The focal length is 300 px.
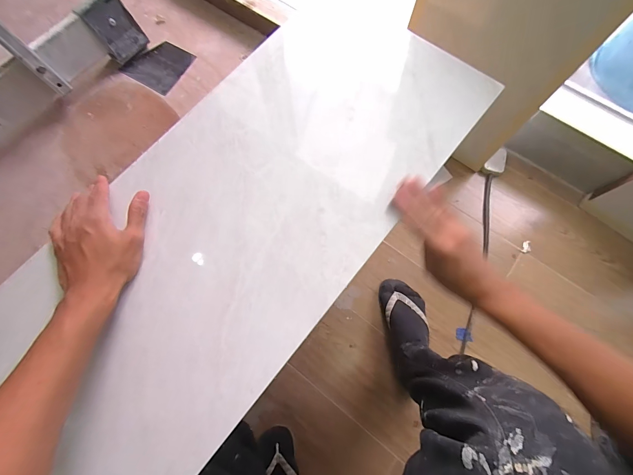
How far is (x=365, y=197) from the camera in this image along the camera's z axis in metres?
0.40

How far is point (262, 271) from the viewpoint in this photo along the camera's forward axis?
1.229 feet

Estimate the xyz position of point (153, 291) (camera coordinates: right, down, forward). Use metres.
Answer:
(-0.202, 0.067, 0.370)

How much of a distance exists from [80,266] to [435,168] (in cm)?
45.1

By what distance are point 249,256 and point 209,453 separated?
0.22 m

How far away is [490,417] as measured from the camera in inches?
11.03

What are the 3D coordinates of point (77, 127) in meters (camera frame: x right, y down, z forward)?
(-0.410, -0.188, 0.511)

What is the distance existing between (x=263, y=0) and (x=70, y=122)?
0.40 metres

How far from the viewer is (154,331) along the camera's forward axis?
0.36m

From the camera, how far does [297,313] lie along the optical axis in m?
0.35

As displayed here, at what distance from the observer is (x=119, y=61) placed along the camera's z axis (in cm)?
52.8

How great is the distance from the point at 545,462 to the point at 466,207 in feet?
2.23

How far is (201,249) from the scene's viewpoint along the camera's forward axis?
0.38 m

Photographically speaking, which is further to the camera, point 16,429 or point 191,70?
point 191,70

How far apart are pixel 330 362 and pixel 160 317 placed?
48.6 centimetres

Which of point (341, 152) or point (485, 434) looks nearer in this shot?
point (485, 434)

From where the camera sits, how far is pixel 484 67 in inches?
29.85

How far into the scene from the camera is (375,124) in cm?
43.0

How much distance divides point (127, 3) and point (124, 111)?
0.23 m

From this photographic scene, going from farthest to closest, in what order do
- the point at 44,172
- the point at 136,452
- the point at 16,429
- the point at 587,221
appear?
1. the point at 587,221
2. the point at 44,172
3. the point at 136,452
4. the point at 16,429

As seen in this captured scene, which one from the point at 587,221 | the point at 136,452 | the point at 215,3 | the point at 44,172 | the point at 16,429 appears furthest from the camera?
the point at 587,221

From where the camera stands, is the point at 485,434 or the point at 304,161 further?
the point at 304,161

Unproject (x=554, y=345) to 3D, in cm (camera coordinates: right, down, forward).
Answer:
(25.8, 11.7, 32.3)
